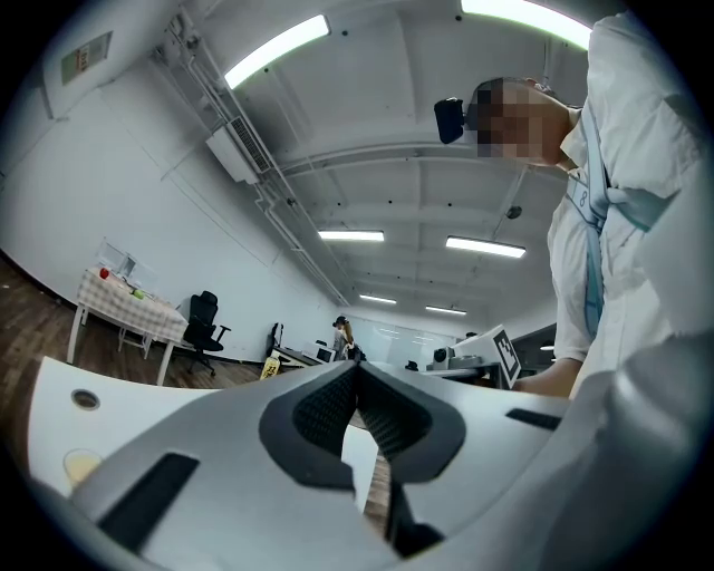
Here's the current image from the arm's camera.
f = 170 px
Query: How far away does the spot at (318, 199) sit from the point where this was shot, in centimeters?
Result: approximately 314.3 cm
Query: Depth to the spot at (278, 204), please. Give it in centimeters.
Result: approximately 297.5 cm
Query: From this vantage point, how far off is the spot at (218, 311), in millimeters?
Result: approximately 2383 mm
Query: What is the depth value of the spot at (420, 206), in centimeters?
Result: approximately 270.2 cm
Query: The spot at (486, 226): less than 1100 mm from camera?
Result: no
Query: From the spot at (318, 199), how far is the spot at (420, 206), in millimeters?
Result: approximately 1963 mm
